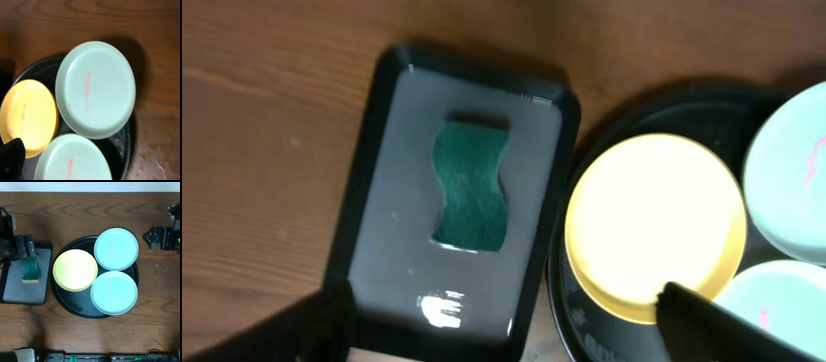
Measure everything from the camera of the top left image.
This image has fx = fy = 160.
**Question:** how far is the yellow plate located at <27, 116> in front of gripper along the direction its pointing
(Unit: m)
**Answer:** 0.274m

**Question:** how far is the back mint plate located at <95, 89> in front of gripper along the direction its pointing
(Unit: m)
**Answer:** 0.234m

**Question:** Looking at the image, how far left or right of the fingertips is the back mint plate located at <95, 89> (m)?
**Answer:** left by 0.012m

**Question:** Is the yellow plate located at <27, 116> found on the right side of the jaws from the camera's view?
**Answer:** no

